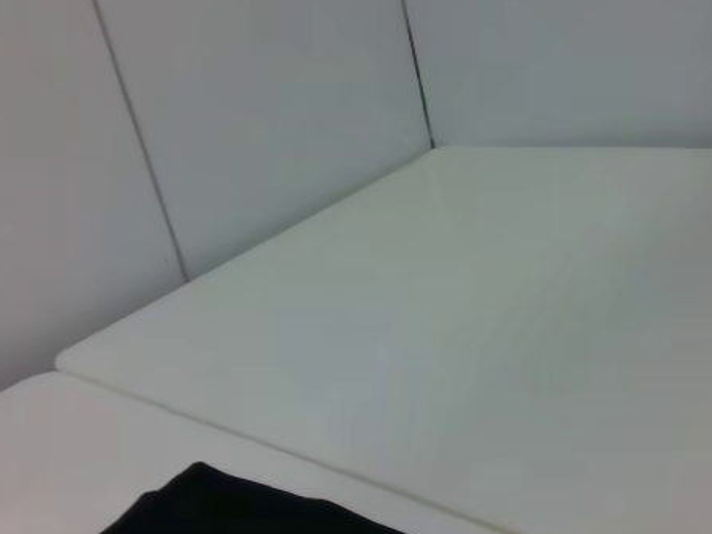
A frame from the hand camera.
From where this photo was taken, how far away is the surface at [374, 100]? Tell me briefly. Approximately 114.7 centimetres.
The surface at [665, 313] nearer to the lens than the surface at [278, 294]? Yes
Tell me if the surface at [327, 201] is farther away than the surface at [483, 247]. Yes
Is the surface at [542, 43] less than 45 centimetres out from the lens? No
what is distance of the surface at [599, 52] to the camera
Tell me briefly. The surface at [599, 52] sits about 100.8 centimetres away.
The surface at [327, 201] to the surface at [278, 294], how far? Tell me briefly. Roughly 25.4 centimetres.
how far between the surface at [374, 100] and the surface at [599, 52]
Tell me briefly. It's about 27.5 centimetres.
